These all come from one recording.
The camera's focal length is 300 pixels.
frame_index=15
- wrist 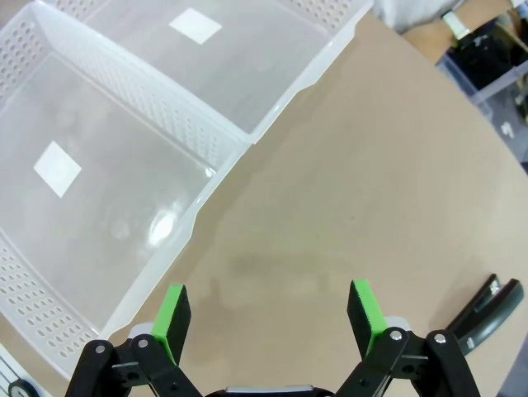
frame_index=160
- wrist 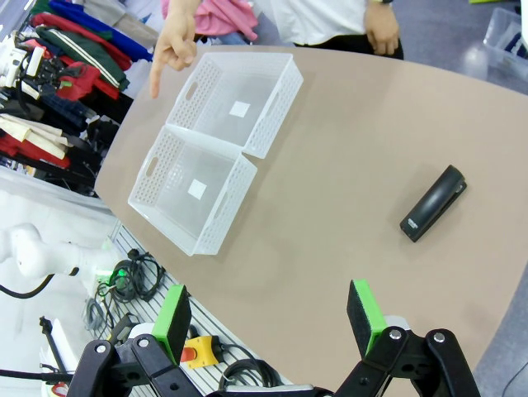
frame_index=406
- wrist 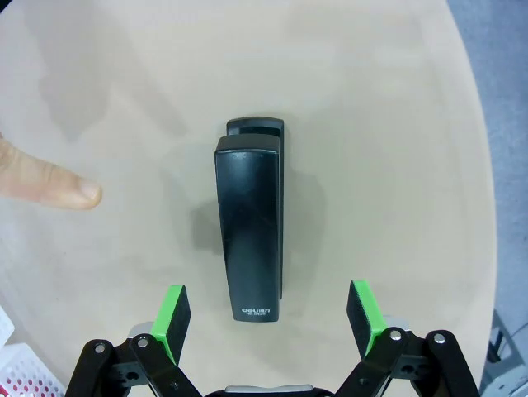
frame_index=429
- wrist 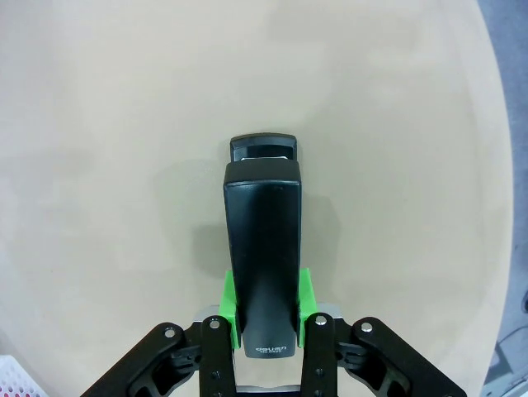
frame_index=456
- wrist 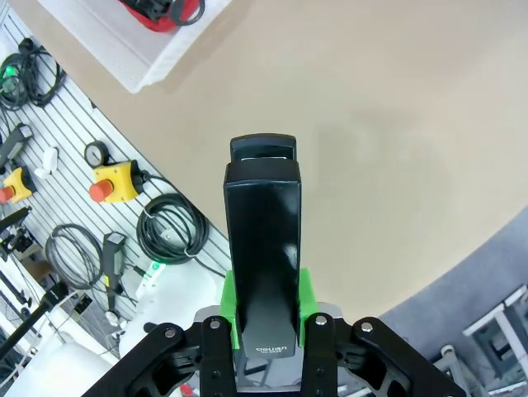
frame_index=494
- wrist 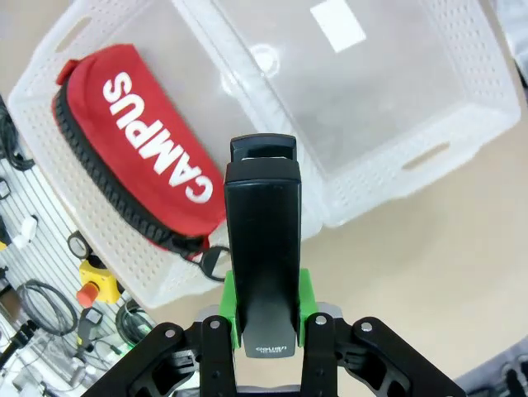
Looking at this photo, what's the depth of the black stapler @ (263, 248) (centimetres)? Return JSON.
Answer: {"result_cm": 10.6}
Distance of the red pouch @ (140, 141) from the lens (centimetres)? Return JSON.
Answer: {"result_cm": 24.7}
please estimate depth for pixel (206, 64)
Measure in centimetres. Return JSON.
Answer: {"result_cm": 27.0}
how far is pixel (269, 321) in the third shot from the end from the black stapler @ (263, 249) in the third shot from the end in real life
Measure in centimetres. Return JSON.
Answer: {"result_cm": 3.9}
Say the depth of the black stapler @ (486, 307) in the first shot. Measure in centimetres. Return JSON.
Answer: {"result_cm": 26.1}
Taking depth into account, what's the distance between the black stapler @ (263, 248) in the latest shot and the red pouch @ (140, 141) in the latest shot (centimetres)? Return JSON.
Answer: {"result_cm": 19.3}
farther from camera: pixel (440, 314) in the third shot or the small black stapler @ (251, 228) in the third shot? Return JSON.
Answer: {"result": "pixel (440, 314) in the third shot"}
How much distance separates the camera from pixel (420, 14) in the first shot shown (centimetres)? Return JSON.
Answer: {"result_cm": 38.9}
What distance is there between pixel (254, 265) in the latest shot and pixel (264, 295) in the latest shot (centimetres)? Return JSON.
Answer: {"result_cm": 1.5}
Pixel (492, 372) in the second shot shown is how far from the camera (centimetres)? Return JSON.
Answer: {"result_cm": 85.6}
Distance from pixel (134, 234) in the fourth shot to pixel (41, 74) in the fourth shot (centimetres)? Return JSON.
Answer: {"result_cm": 11.6}
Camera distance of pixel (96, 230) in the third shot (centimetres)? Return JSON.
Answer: {"result_cm": 19.6}
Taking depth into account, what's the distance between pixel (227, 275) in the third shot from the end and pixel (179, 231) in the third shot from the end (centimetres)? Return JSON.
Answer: {"result_cm": 4.5}
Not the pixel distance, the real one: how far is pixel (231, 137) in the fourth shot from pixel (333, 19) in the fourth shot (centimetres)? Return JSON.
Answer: {"result_cm": 8.0}
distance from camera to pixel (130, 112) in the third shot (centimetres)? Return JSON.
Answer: {"result_cm": 16.9}
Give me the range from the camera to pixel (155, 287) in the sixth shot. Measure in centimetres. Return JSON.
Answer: {"result_cm": 32.0}
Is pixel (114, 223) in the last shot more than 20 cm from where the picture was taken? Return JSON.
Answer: {"result": true}
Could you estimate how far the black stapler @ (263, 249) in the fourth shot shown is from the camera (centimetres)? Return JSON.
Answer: {"result_cm": 10.6}
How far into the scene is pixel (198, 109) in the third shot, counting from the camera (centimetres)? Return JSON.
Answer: {"result_cm": 16.8}
